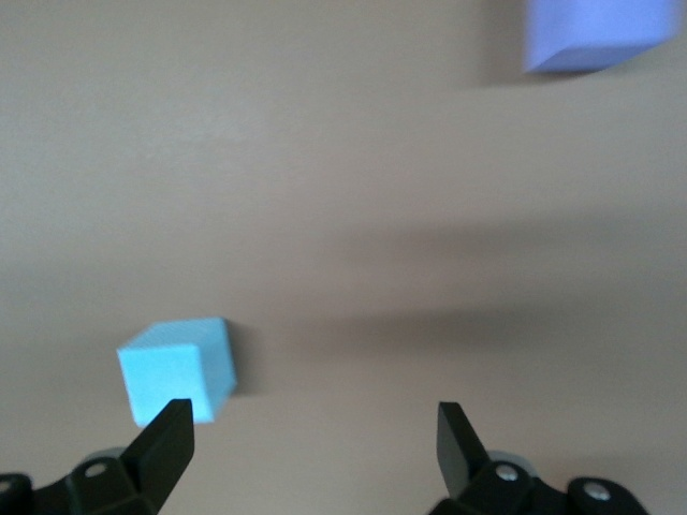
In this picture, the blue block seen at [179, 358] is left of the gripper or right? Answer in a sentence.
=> Measured against the claw, the blue block seen at [179, 358] lies left.
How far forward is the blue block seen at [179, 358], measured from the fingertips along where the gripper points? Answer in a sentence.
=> For the fingertips to be even with the blue block seen at [179, 358], the arm must advance 13.2 cm.
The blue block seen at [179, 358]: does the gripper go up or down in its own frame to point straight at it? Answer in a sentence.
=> In the gripper's frame, the vertical direction toward the blue block seen at [179, 358] is down.
